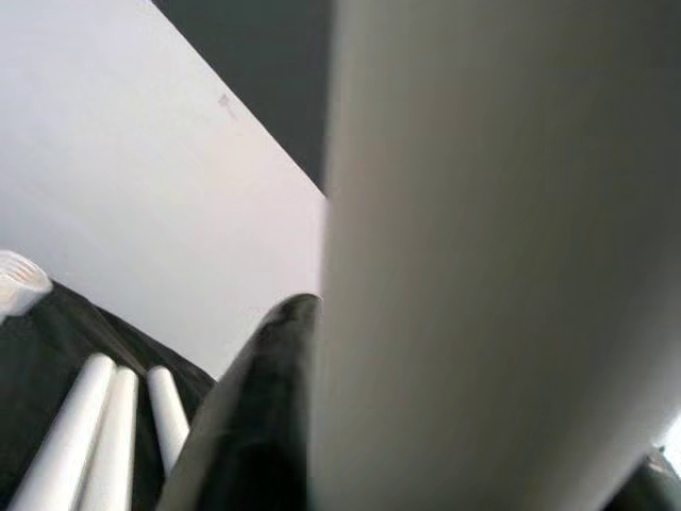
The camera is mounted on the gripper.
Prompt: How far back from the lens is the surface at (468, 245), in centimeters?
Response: 6.0 cm

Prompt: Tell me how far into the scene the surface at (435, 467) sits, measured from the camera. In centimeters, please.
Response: 6.9 cm

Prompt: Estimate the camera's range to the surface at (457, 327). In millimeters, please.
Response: 63 mm

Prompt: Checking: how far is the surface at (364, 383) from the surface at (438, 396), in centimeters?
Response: 1.2 cm

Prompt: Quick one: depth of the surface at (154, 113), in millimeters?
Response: 530 mm

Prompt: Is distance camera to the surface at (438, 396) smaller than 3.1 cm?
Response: no

